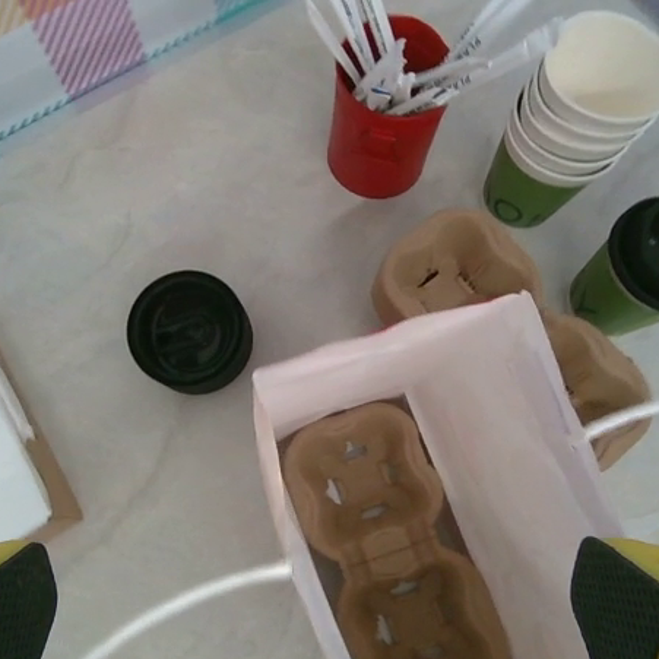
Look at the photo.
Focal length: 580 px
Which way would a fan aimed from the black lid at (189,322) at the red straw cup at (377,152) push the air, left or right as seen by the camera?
right

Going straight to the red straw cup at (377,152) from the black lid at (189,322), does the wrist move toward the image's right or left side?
right

